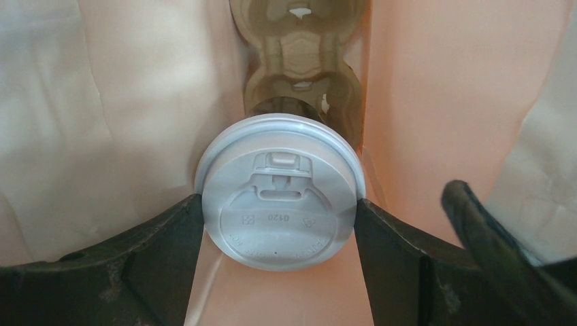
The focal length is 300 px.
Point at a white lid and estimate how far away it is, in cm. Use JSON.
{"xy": [279, 181], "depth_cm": 13.6}
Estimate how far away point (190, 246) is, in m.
0.123
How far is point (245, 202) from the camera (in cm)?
13.9
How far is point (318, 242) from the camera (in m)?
0.147
